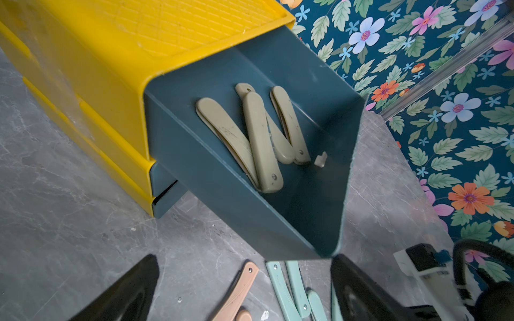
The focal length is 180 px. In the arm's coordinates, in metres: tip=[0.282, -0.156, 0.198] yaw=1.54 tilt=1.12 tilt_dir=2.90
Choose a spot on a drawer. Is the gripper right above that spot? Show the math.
Drawer: pixel (197, 156)
Where the gripper would land: (193, 281)
Offset right in the image ≈ -0.037 m, after correcting for the viewing angle (in raw pixels, the point is right of the landing spot)
Offset up in the image ≈ 0.046 m
Image right, in the arm's axes = (cos(yaw), sin(yaw)) = (cos(1.54), sin(1.54)) = (0.031, 1.000)
Image up, in the arm's axes = (-sin(yaw), cos(yaw)) = (-1.000, 0.031)
Move = offset right × image right + offset up × image up = -0.037 × (0.031, 1.000) + 0.046 × (-1.000, 0.031) = (-0.047, -0.036) m
Target = tip + move = (0.282, -0.156) + (-0.047, -0.036) = (0.235, -0.192) m
Length of the move = √((-0.047)² + (-0.036)²) = 0.059 m
Lined up (within 0.02 m)? 0.059 ≥ 0.02, so no
